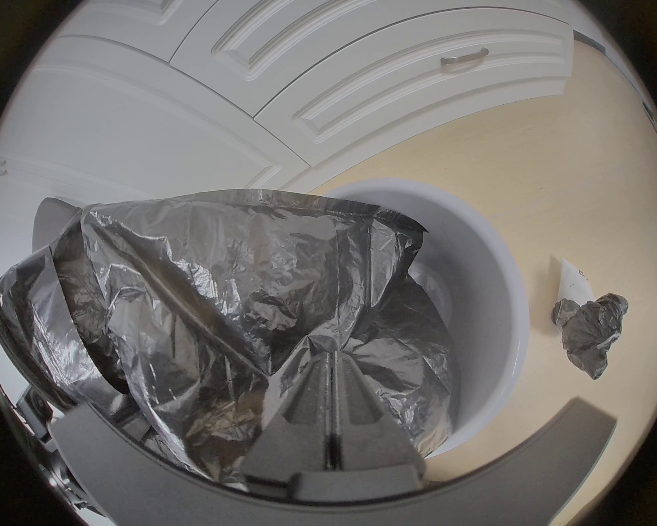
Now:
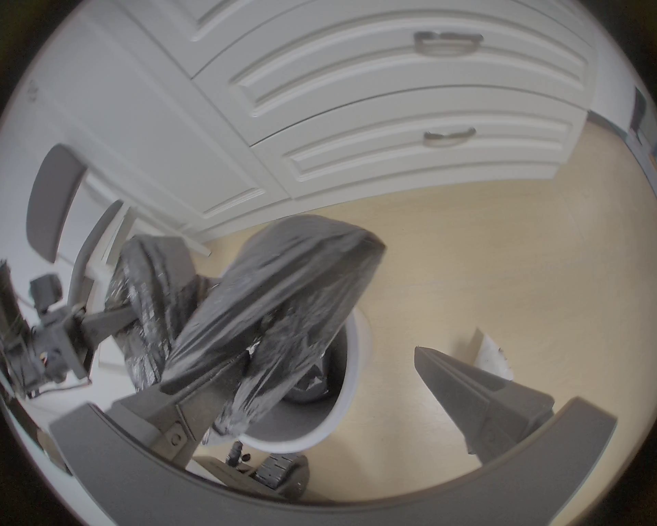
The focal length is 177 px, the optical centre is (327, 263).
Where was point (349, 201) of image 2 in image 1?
[374, 154]
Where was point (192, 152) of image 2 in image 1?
[189, 147]
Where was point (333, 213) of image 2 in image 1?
[361, 171]
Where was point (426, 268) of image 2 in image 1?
[485, 202]
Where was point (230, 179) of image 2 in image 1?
[239, 165]
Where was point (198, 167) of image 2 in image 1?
[200, 162]
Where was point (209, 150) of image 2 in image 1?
[208, 137]
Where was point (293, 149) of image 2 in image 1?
[303, 107]
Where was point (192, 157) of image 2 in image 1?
[190, 153]
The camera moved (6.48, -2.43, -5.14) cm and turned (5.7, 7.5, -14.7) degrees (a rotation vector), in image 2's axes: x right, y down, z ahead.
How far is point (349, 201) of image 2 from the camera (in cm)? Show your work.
Same point in image 1: (374, 154)
Lens distortion: too large to triangulate
Depth: about 49.6 cm
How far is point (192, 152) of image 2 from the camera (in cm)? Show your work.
Same point in image 1: (189, 147)
Lens distortion: too large to triangulate
Depth: about 30.7 cm
